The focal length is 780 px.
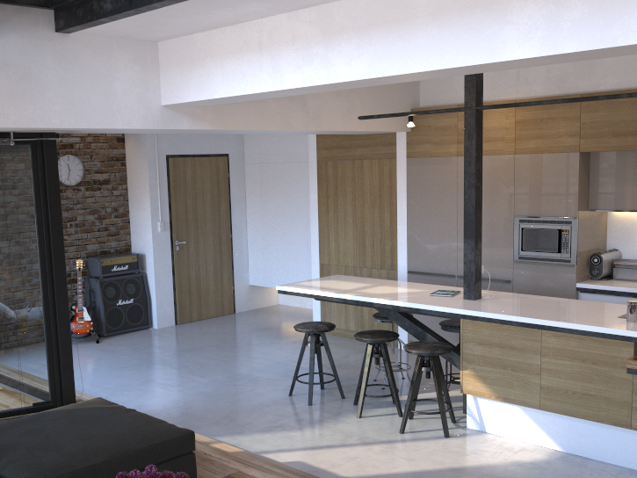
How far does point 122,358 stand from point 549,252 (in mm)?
4401

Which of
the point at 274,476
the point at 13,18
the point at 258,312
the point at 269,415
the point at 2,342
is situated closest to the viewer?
the point at 274,476

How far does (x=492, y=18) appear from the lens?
3.84 meters

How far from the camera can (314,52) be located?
464 cm

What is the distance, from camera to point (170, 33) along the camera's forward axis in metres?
5.34

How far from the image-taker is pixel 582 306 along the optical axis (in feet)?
18.4

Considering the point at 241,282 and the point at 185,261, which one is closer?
the point at 185,261

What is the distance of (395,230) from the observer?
8.15 metres

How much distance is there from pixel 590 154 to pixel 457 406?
2.49 meters

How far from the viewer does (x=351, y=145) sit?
8465 mm

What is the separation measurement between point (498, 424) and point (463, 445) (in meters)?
0.34

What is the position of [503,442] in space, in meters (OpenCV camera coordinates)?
(1.30, 1.42, 5.44)

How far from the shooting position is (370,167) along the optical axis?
27.3 feet

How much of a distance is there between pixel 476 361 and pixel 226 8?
2924 millimetres

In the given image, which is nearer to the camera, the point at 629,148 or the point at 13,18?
the point at 13,18

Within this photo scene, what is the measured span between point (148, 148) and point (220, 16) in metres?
4.78

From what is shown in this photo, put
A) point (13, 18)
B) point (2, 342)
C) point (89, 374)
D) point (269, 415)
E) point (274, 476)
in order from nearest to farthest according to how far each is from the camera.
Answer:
point (274, 476)
point (13, 18)
point (2, 342)
point (269, 415)
point (89, 374)

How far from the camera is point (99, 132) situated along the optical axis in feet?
19.2

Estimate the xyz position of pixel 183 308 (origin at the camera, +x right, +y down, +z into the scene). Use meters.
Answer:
(-1.72, 0.89, 9.80)

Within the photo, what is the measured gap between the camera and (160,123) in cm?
571

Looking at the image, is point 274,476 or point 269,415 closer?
point 274,476

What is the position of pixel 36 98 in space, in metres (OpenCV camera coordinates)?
(-1.81, -0.90, 5.00)

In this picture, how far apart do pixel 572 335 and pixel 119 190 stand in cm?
624
